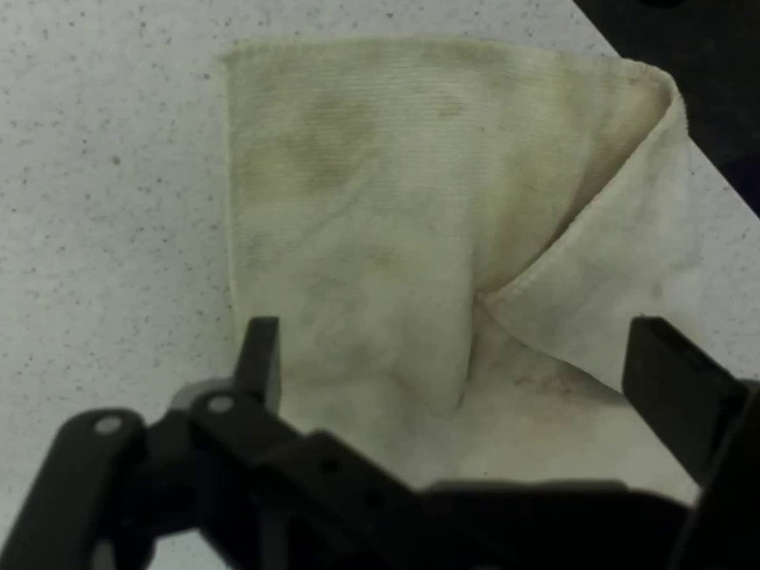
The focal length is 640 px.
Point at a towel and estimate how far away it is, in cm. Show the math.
Position in the image: (465, 229)
Opposite edges: (231, 262), (695, 272)
Size in pixels = √((695 − 231)² + (272 − 262)²) = 464 px
Physical size ≈ 19.5 cm
Depth = focal length × physical size / size in pixels = 640 × 19.5 / 464 = 26.9 cm
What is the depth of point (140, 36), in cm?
21.2
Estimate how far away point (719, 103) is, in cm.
120.1
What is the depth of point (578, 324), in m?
0.278
